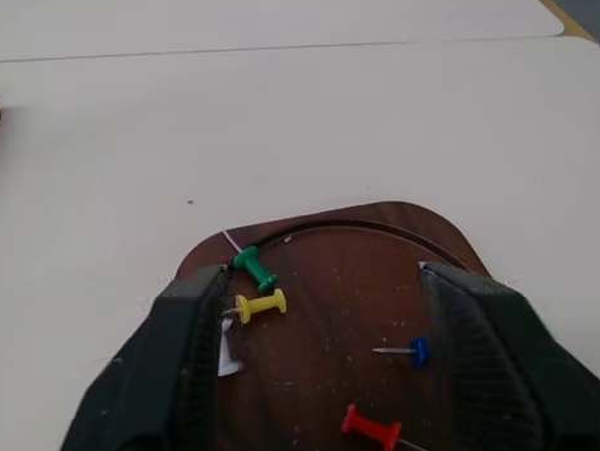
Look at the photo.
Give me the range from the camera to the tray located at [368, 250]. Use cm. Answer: About 16.7 cm
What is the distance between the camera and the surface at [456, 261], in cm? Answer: About 16.5 cm
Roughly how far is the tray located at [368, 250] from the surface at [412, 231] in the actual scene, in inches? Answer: About 0.7 in
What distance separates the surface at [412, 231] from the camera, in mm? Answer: About 173 mm
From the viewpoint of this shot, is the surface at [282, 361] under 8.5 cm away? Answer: No
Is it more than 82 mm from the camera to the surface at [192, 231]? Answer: Yes
